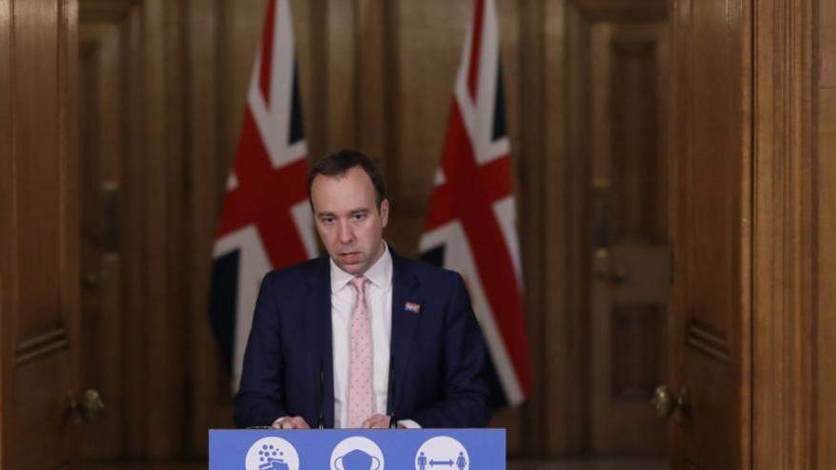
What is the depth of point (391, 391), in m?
5.684
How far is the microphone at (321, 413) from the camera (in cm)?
568.4
